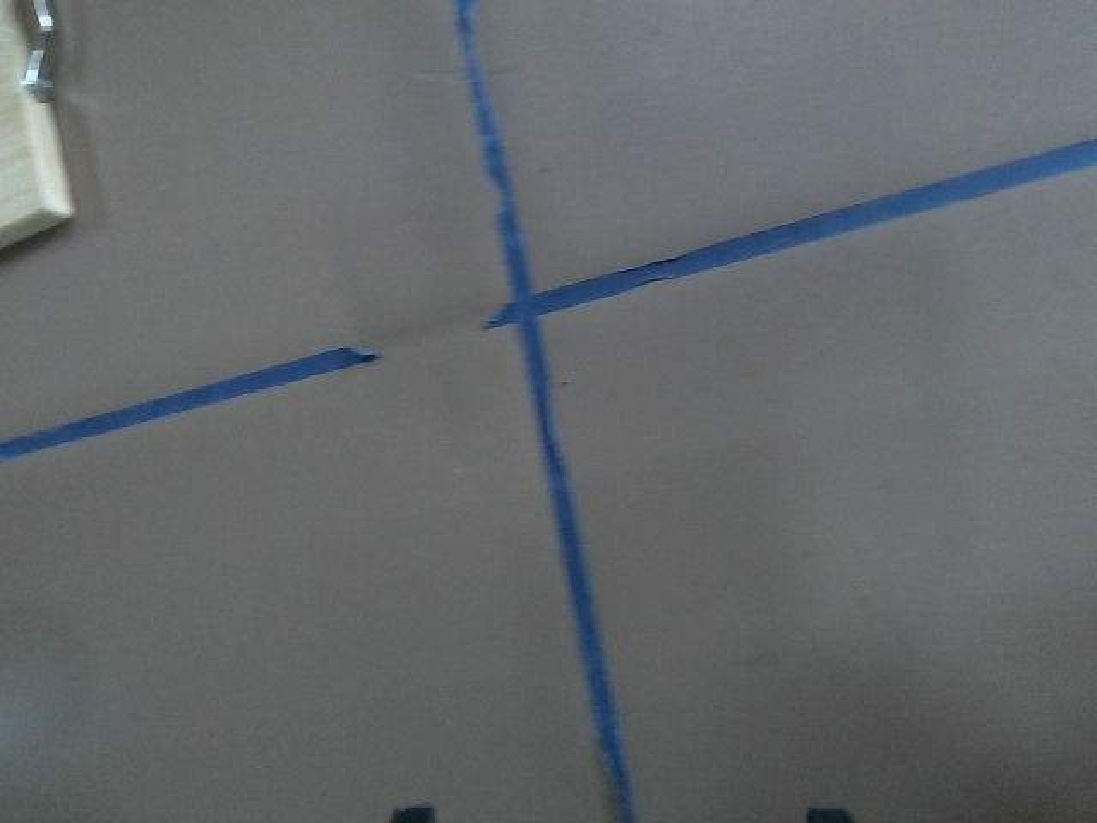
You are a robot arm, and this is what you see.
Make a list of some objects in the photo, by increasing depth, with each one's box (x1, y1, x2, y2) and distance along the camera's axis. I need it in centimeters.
- blue tape strip: [487, 141, 1097, 327], 31.8 cm
- blue tape strip: [454, 0, 636, 823], 35.0 cm

